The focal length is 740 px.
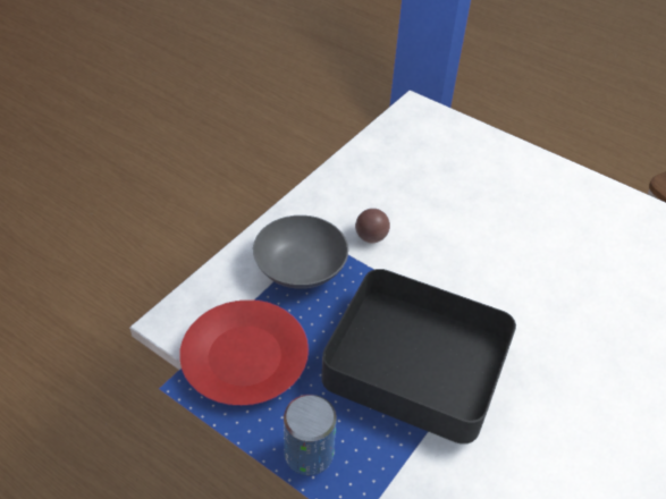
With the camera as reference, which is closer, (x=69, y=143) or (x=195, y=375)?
(x=195, y=375)

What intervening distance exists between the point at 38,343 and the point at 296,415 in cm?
135.3

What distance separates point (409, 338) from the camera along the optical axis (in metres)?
1.263

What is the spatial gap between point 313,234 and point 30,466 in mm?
1042

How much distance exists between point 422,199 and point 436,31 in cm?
104.6

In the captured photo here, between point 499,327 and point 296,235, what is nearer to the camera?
point 499,327

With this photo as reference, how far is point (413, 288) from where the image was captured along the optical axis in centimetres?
128.5

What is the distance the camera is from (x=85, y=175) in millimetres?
2622

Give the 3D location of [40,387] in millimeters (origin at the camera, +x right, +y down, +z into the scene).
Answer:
(-802, 378, 2026)

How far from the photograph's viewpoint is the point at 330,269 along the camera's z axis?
1352mm

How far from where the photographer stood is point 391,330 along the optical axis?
50.13 inches

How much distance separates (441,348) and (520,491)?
10.50 inches

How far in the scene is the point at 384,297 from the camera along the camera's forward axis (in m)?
1.323

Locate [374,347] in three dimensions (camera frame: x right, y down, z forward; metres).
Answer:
(0.071, 0.165, 1.247)

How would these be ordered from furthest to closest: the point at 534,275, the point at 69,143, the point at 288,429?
the point at 69,143, the point at 534,275, the point at 288,429

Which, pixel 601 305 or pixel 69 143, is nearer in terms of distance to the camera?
pixel 601 305

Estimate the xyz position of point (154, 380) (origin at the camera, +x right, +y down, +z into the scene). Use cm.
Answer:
(-49.5, 36.4, 205.5)

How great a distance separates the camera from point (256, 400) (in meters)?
1.149

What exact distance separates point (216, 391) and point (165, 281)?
1192 millimetres

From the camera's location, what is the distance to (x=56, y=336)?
214.4 cm

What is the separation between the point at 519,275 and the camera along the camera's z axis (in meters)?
1.377

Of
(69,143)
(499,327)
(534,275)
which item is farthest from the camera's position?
(69,143)

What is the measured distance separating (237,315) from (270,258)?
0.475 feet
